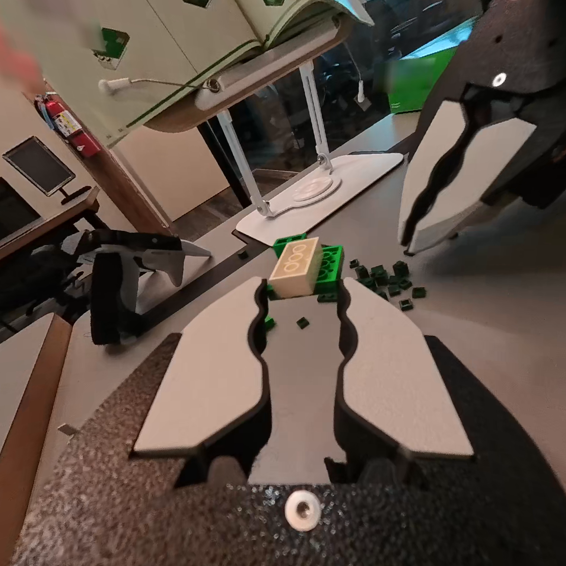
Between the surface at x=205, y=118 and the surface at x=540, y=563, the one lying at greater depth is the surface at x=205, y=118.
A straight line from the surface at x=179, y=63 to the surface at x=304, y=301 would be 24.1 centimetres long.
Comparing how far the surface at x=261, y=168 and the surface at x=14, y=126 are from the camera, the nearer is the surface at x=14, y=126.
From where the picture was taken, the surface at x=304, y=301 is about 26.4 centimetres away.
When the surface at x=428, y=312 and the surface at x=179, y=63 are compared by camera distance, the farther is the surface at x=179, y=63.
